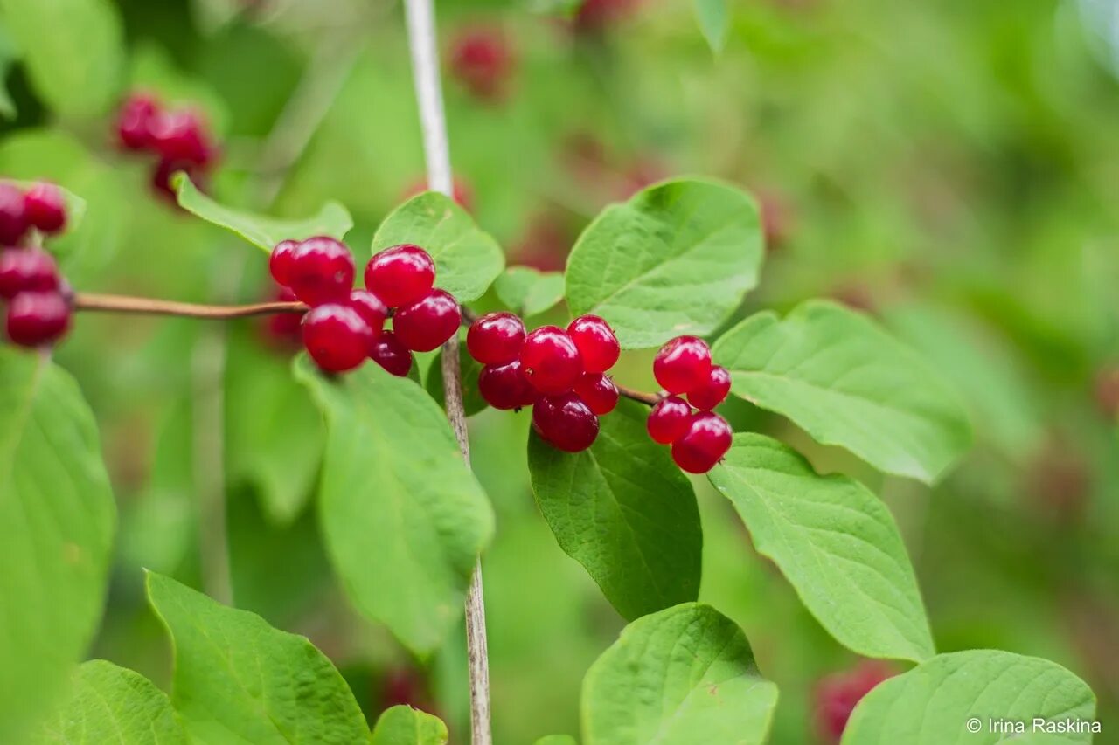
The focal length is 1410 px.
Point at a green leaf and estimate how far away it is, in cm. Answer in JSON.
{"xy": [396, 503], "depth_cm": 14.9}
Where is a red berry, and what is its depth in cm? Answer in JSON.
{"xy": [337, 337], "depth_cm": 15.5}
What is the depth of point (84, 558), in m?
0.15
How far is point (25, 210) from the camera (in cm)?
16.9
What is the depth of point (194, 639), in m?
0.17
